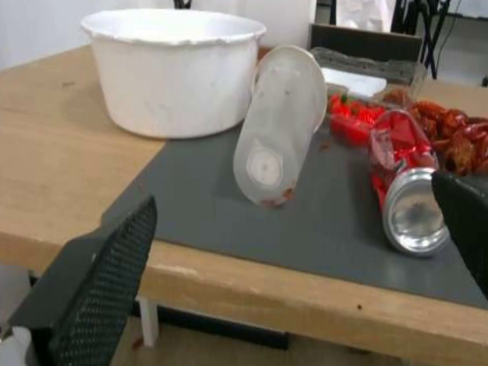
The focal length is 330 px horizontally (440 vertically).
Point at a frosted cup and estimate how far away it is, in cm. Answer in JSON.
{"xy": [285, 112], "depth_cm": 29.9}
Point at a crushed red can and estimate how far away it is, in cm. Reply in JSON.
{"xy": [401, 204], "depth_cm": 24.8}
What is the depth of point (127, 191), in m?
0.300
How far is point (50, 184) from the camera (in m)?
0.300
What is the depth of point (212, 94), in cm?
37.9
